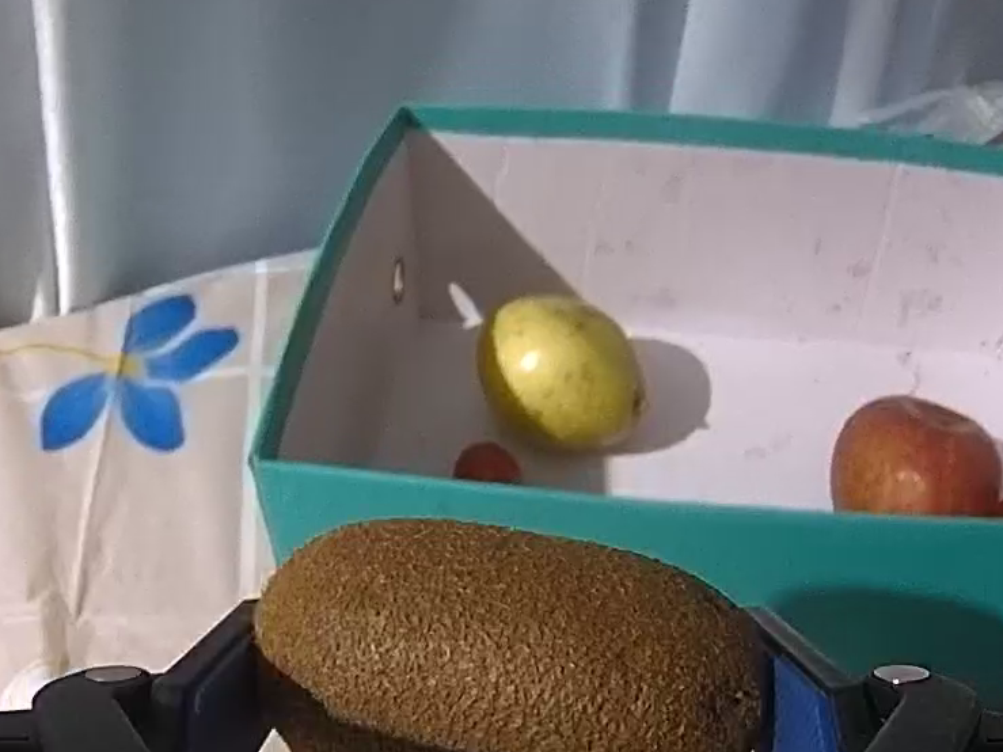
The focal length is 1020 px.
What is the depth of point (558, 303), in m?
0.382
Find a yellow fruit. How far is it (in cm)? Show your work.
Location: (559, 372)
Endpoints: (479, 373), (642, 373)
Size in the image = 642 − 479 = 163 px
True size ≈ 6.0 cm
Distance = focal length × true size ÷ size in the image = 1020 × 6.0 ÷ 163 = 37.5 cm
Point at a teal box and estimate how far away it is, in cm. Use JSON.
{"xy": [770, 570], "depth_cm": 24.9}
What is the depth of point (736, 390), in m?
0.430
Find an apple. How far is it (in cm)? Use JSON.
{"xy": [915, 458], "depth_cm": 32.5}
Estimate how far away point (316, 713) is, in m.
0.116
